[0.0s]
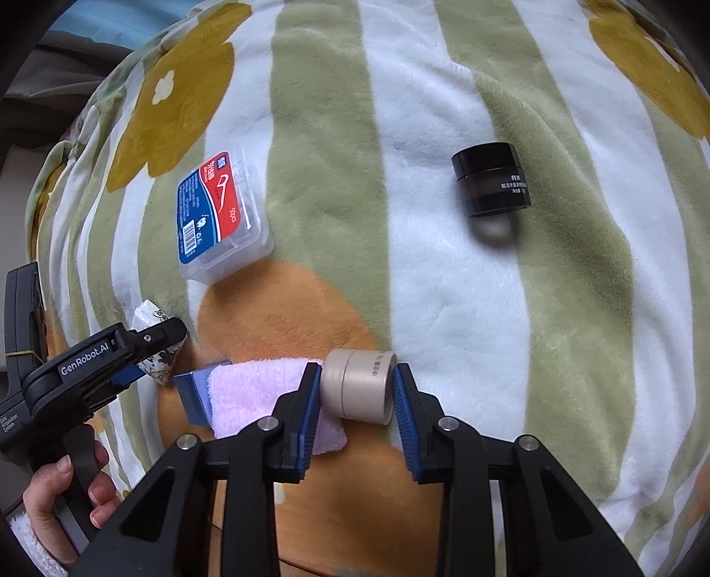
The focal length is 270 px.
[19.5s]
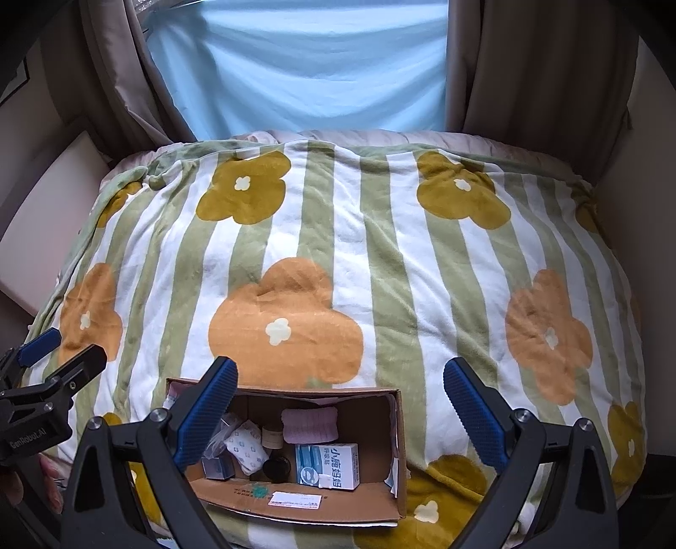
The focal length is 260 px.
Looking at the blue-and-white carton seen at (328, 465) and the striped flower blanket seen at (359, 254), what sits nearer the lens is the blue-and-white carton.
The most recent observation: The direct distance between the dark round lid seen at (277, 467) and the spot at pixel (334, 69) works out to 108.4 cm.
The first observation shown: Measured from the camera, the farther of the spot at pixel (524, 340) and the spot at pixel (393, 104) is the spot at pixel (393, 104).
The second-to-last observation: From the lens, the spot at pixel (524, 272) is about 11.2 cm away.
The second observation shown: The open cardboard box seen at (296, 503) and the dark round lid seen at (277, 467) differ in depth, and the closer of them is the open cardboard box.
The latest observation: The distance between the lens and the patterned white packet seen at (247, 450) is 30.2 cm.
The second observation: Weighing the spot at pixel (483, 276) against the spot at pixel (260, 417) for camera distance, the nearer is the spot at pixel (260, 417).
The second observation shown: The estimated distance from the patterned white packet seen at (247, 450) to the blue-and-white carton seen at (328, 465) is 11.5 cm.
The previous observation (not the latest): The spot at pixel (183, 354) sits 18.3 cm from the camera.
